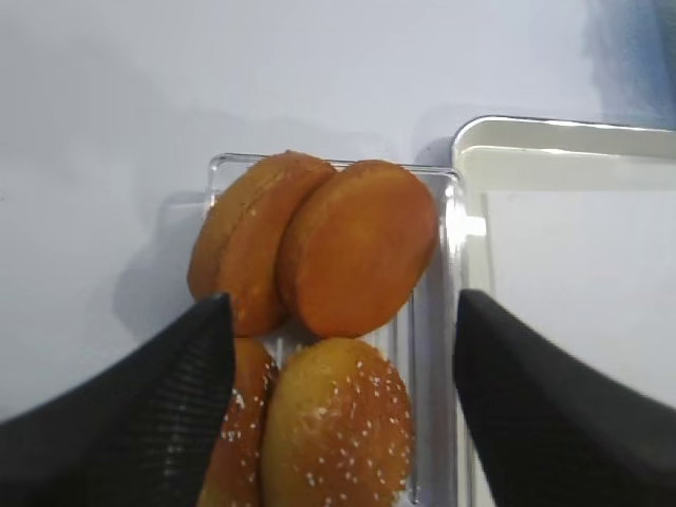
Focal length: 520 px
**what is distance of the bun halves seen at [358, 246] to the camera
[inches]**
9.9 inches

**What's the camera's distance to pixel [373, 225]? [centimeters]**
25.3 centimeters

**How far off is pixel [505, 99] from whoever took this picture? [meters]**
0.343 meters

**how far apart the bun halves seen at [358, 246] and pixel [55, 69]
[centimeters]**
22.1 centimeters

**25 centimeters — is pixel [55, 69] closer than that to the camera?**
nope

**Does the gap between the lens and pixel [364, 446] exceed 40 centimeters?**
nope

